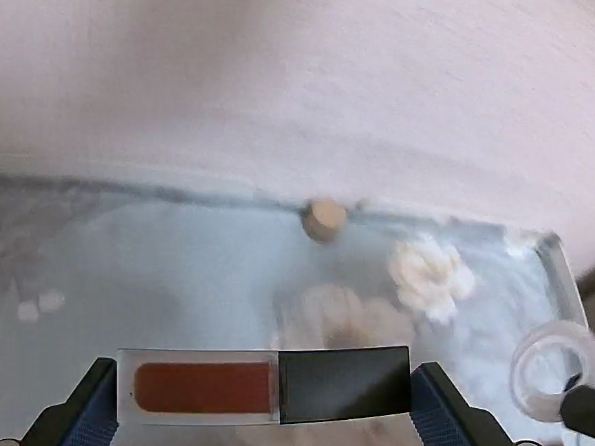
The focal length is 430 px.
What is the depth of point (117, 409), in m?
0.10
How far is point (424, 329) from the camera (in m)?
0.35
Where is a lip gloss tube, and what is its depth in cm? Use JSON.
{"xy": [263, 385], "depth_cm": 10.5}
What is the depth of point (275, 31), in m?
0.23
